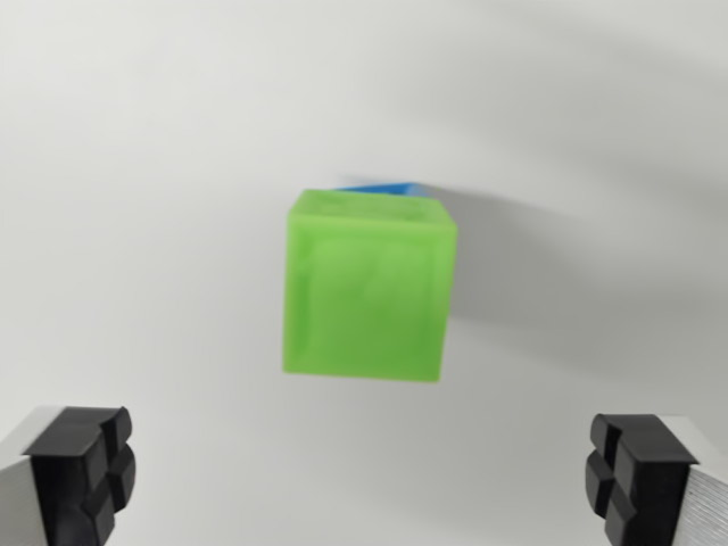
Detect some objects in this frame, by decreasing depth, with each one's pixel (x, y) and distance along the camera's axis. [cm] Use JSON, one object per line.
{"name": "blue block", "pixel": [400, 189], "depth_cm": 27.0}
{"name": "green cube", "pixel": [370, 275], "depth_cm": 18.7}

